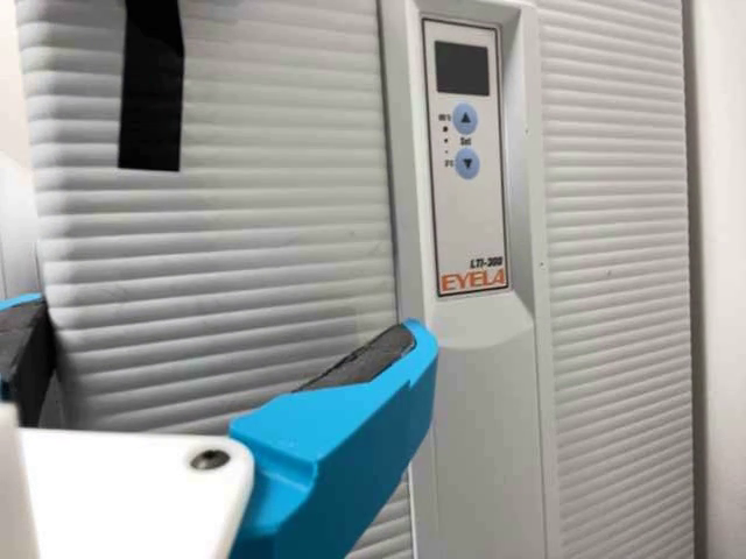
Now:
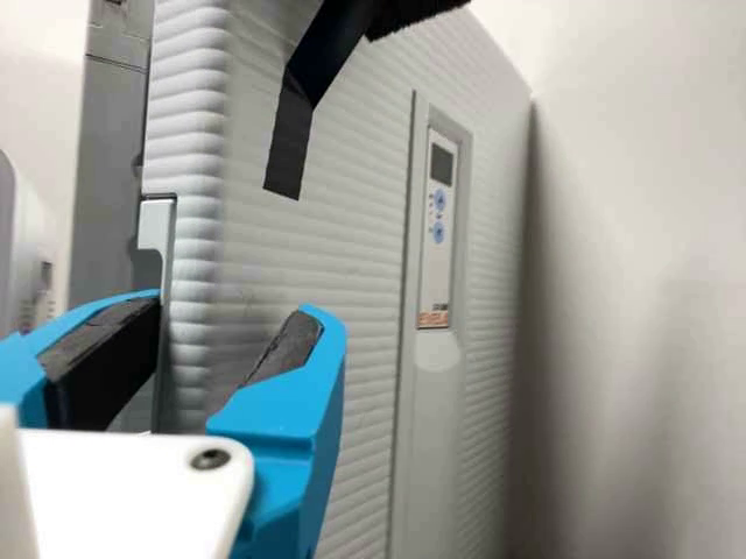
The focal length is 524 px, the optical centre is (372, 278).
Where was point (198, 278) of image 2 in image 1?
moved
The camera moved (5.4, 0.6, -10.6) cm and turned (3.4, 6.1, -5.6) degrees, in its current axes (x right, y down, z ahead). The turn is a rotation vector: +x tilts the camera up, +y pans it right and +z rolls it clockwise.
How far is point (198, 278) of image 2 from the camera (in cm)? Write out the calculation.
Match in image 1: it moved, so can't triangulate
Depth ≈ 12.4 cm
